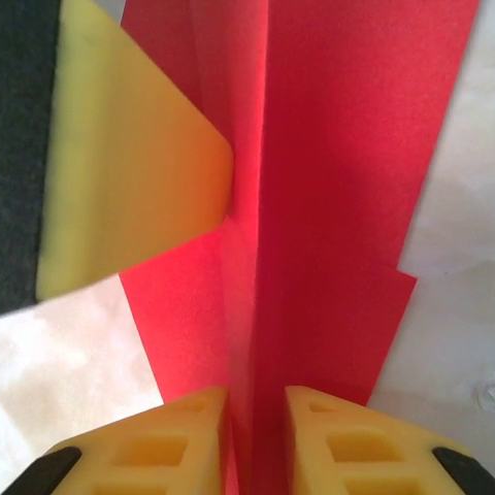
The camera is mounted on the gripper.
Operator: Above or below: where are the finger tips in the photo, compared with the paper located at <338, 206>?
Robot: Below
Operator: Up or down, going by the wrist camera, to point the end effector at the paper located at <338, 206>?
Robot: Up
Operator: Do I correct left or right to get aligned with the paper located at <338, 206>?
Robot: Right
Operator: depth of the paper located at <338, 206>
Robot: 9.3 centimeters
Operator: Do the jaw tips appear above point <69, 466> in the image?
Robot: Yes
